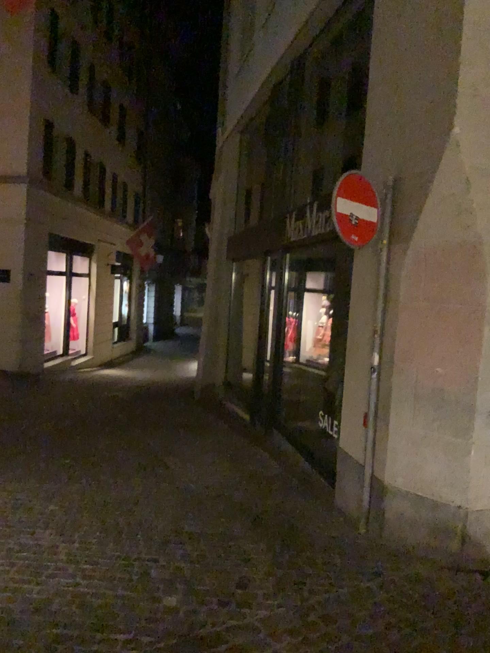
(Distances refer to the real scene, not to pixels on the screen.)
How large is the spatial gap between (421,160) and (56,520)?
3.61 meters

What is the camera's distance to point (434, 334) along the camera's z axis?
3.74 metres

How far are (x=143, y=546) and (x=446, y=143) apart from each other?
3284mm

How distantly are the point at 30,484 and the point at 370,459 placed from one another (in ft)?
9.29

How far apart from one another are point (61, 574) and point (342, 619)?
1601 millimetres

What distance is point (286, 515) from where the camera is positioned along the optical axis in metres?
4.39

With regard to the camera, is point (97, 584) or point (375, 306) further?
point (375, 306)

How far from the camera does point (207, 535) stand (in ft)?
12.7

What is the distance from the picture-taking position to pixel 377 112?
4402mm

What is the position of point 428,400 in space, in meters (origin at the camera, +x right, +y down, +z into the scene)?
(1.28, 0.56, 3.77)

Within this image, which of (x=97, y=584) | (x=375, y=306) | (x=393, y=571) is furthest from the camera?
(x=375, y=306)

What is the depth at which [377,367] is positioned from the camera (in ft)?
13.6

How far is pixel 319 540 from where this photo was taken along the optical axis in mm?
3873

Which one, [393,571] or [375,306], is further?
[375,306]

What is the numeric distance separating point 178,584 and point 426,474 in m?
1.82

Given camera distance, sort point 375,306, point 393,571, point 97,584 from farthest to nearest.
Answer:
point 375,306 > point 393,571 > point 97,584

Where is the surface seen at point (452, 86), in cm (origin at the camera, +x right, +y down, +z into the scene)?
(131, -147, 344)

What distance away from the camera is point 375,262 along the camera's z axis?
436 centimetres

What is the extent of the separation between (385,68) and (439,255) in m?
1.73

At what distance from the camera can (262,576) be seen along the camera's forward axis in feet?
10.7

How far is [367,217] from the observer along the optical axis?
12.8 feet

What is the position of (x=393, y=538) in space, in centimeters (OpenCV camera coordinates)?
(107, 158, 393)
